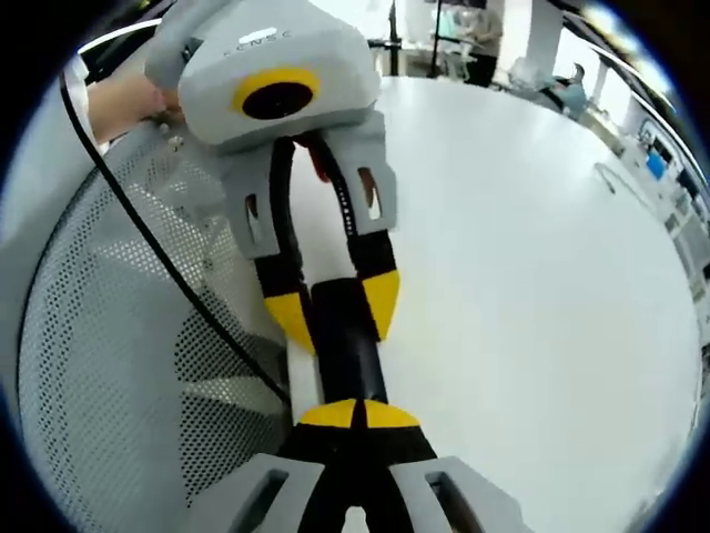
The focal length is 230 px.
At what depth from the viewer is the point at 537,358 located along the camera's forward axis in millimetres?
136

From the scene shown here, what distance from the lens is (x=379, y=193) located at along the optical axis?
108 mm

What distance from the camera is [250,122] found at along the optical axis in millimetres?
67

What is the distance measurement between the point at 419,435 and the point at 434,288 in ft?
0.389

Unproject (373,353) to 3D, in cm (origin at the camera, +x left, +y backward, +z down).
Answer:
(-1.0, -13.7, 4.0)

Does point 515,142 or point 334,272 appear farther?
point 515,142

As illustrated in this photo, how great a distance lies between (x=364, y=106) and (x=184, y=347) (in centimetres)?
19.7

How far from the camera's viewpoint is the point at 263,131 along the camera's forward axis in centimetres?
7.8

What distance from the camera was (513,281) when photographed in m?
0.166

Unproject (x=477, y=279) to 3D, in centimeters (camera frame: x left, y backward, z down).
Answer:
(-9.7, -16.9, -0.6)

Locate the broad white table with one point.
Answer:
[521, 255]

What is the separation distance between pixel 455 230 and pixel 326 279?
0.120m

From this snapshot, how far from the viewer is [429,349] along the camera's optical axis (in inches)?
5.89

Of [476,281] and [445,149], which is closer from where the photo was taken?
[476,281]

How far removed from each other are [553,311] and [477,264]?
85mm

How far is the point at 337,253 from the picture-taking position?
0.184 meters

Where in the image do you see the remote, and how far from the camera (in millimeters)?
[346,333], 140 millimeters

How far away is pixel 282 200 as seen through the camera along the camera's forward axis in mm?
115

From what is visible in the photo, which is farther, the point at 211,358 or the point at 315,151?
the point at 211,358
